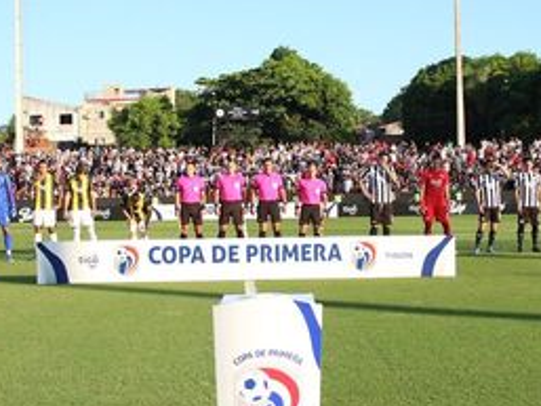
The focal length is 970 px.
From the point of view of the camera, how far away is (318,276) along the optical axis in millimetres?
15766

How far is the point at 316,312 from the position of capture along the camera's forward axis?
16.7 feet

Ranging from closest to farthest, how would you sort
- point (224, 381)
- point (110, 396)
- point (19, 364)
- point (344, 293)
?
point (224, 381) < point (110, 396) < point (19, 364) < point (344, 293)

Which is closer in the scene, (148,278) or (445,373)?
(445,373)

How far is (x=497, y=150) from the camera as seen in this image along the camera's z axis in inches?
1797

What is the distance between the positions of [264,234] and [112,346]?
12474 millimetres

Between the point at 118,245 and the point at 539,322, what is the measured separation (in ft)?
24.0

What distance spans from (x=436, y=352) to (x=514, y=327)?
72.7 inches

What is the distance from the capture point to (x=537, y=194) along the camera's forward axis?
22.1m

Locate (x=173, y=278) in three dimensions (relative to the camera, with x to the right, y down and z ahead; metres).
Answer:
(-1.57, 1.23, 15.91)

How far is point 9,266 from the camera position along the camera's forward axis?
20.0m

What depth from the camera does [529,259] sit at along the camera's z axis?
781 inches

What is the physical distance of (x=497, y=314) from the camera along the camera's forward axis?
12.0 meters

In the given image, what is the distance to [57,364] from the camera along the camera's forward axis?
9.30m

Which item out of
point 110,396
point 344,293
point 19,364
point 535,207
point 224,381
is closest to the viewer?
point 224,381

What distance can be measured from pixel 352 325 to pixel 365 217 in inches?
1112

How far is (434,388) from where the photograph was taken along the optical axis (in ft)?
26.2

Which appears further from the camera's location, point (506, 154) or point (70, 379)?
point (506, 154)

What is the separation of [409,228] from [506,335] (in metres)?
21.0

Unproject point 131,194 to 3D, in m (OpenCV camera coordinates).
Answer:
(-3.39, -0.21, 23.96)

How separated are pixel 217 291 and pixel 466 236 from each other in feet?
46.0

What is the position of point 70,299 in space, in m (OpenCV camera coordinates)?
(-2.88, 1.39, 14.20)

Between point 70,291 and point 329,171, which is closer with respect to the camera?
point 70,291
